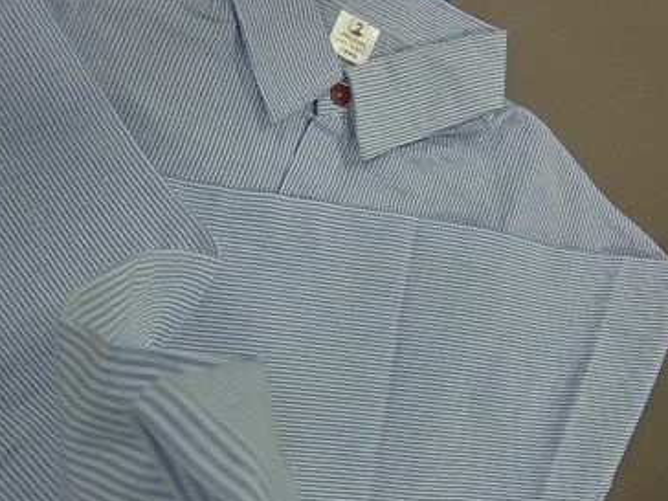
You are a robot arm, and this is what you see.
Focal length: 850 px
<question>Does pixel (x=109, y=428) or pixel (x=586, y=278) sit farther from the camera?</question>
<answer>Pixel (x=586, y=278).</answer>
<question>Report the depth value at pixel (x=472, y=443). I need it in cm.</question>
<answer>49.6 cm.</answer>
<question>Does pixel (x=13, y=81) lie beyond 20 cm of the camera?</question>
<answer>Yes.</answer>
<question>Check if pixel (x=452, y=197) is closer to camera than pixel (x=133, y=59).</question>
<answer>No.</answer>
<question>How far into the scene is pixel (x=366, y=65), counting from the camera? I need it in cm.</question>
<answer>48.8 cm.</answer>
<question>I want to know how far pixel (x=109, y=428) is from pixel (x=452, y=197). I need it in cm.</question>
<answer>32.6 cm.</answer>
